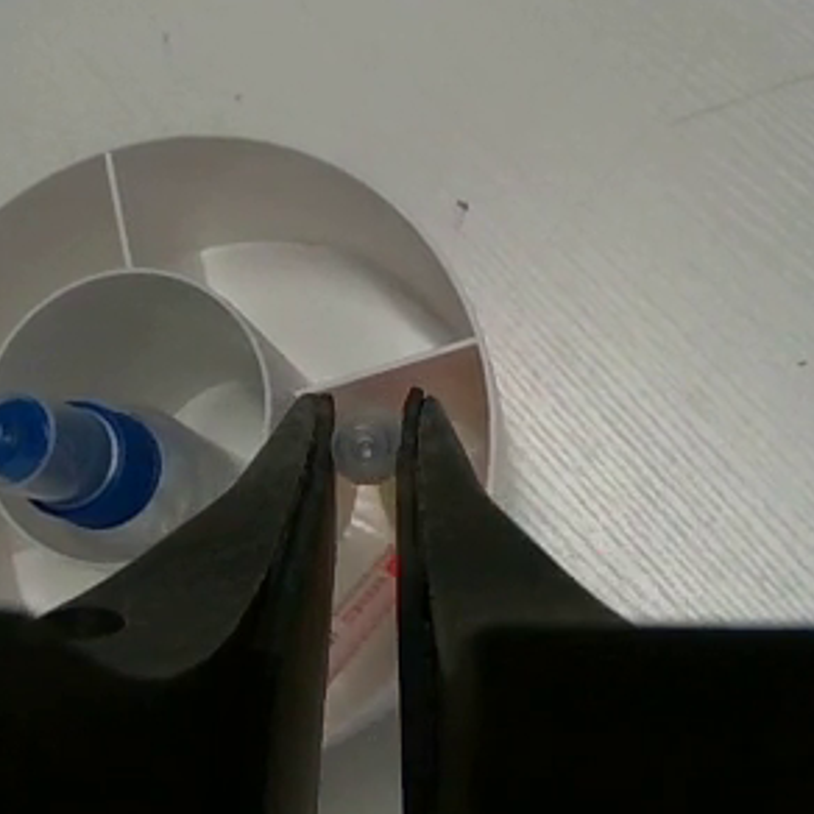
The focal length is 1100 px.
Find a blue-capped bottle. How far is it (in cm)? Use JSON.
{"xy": [124, 475], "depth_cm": 20.4}
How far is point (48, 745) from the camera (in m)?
0.04
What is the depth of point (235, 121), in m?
0.37
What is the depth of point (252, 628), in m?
0.07
